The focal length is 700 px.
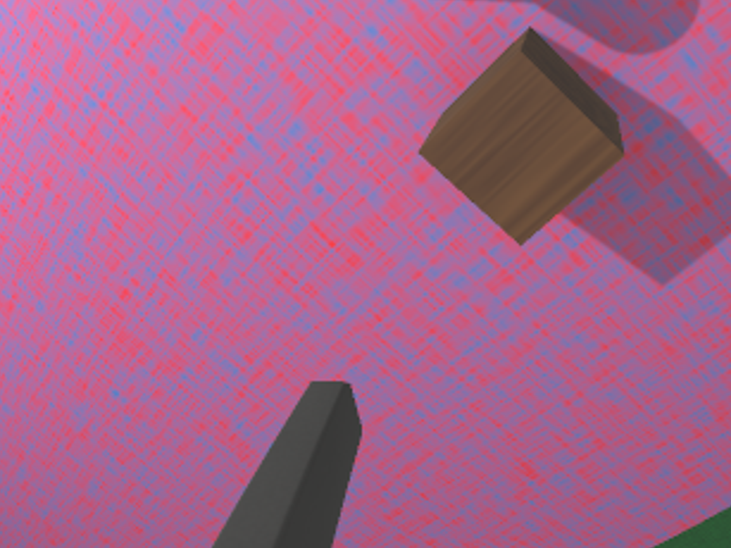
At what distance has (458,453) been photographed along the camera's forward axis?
0.336 m

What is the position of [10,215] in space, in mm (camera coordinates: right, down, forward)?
(-188, -30, 338)

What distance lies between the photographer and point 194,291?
0.327 metres

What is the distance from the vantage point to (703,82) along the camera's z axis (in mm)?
221

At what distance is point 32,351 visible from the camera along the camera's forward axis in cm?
38.4

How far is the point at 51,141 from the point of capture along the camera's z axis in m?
0.309

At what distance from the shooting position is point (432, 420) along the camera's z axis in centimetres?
32.9

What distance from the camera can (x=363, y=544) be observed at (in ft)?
1.282

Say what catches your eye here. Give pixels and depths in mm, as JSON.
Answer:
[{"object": "block", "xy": [525, 139], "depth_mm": 205}]

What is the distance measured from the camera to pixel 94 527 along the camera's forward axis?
46.2 centimetres
